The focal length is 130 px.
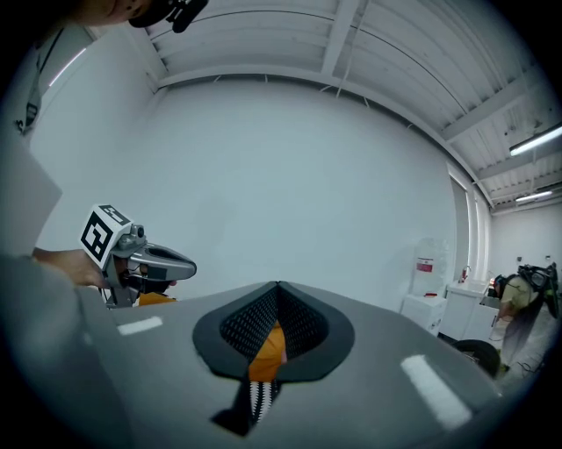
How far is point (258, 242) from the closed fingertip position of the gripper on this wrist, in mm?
735

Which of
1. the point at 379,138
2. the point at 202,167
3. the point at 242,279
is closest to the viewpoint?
the point at 242,279

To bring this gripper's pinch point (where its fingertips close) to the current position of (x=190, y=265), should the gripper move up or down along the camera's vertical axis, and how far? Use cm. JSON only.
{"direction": "down", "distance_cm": 2.7}

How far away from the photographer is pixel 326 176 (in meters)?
0.91

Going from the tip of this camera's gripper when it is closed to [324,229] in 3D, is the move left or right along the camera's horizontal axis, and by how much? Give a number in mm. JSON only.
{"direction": "right", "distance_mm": 300}

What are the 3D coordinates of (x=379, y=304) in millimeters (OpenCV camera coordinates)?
(784, 661, 801)

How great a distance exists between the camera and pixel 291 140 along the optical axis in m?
0.94

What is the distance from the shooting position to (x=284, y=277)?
80.3 centimetres

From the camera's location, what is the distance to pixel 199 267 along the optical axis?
30.64 inches

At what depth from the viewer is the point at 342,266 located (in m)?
0.83

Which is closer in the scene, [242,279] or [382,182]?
[242,279]

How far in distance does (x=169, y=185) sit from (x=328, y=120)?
1.47m

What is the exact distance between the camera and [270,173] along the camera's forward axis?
2.932 feet

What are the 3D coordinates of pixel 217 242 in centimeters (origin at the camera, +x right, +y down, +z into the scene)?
(-41.1, 13.8, 81.0)

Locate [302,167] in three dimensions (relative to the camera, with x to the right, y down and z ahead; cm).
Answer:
(15.8, -38.6, 91.2)

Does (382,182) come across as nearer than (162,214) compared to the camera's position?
No

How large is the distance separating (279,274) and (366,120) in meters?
1.67

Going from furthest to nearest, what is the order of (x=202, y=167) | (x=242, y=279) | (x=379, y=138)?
1. (x=379, y=138)
2. (x=202, y=167)
3. (x=242, y=279)

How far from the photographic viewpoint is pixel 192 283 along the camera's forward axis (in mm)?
756

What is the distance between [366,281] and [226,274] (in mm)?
985

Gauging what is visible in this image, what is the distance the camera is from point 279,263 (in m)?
0.81

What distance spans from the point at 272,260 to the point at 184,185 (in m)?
0.84

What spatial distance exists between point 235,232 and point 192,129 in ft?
3.41

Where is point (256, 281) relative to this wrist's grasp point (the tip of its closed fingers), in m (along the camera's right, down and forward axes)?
(-0.143, 0.325, 0.683)

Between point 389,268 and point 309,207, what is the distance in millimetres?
817

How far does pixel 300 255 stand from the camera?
0.83 meters
